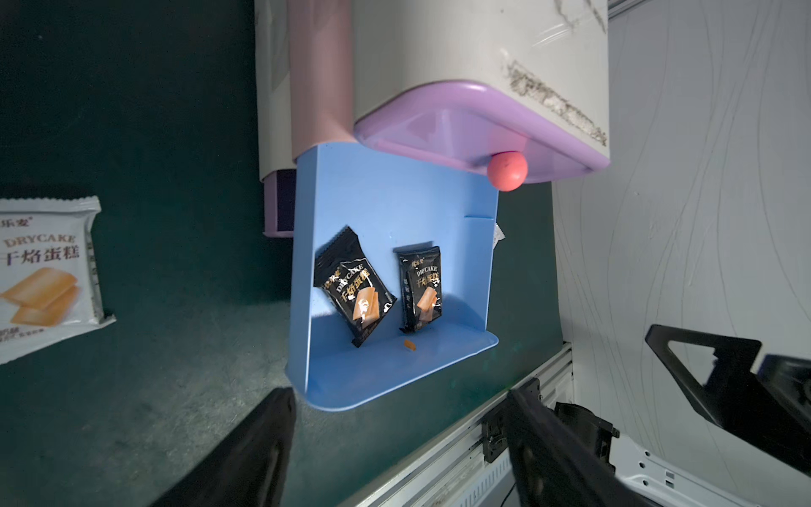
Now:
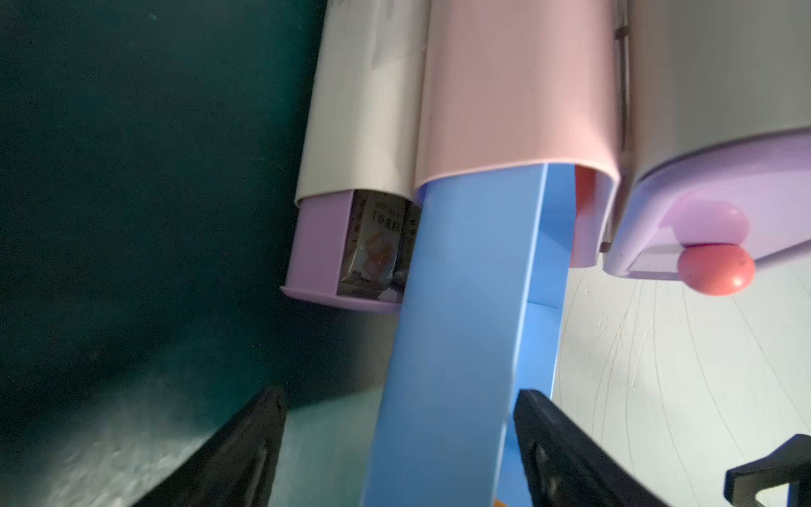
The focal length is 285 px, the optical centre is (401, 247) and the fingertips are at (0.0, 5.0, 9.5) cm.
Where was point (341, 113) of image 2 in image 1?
[266, 124]
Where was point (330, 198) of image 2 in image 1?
[270, 177]
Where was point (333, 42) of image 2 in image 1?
[259, 72]
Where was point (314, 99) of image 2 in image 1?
[259, 113]
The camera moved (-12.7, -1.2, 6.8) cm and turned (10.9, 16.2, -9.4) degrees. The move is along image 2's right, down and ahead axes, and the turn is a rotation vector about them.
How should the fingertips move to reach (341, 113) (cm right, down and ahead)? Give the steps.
Match in image 1: (266, 124)
Lens distortion: small
With the camera's turn undone = (266, 124) rotated by (-10.9, -16.2, 9.4) degrees = (187, 139)
Shift in x = 187 - 341 = -154 px
Pixels from centre = 187 - 401 = -214 px
Depth = (focal length · move right - pixels from centre · move ahead) / shift = (285 · (-12.7) - (-214) · 6.8) / (-154) = (-3619.5 - (-1455.2)) / (-154) = -2164.3 / (-154) = 14.1 cm
Right of the camera ≈ -3.0 cm
Down from the camera ≈ -6.2 cm
From the fingertips = (right, down, depth) - fingertips = (-3.0, -6.2, 14.1) - (0.0, 5.0, 9.5) = (-3.0, -11.2, 4.6) cm
Between the fingers? no
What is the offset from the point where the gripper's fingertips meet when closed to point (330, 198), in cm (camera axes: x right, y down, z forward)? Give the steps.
Match in image 1: (270, 177)
Lens distortion: small
With the camera's turn undone = (270, 177) rotated by (-10.9, -16.2, 9.4) degrees = (175, 195)
Shift in x = 175 - 330 = -155 px
Pixels from centre = 175 - 401 = -226 px
Depth = (focal length · move right - pixels from centre · move ahead) / shift = (285 · (-12.7) - (-226) · 6.8) / (-155) = (-3619.5 - (-1536.8)) / (-155) = -2082.7 / (-155) = 13.4 cm
Right of the camera = (x - centre x) · depth / focal length = (330 - 401) · 13.4 / 285 = -3.3 cm
Down from the camera = (y - centre y) · depth / focal length = (198 - 247) · 13.4 / 285 = -2.3 cm
From the fingertips = (right, down, depth) - fingertips = (-3.3, -2.3, 13.4) - (0.0, 5.0, 9.5) = (-3.3, -7.3, 3.9) cm
Between the fingers? no
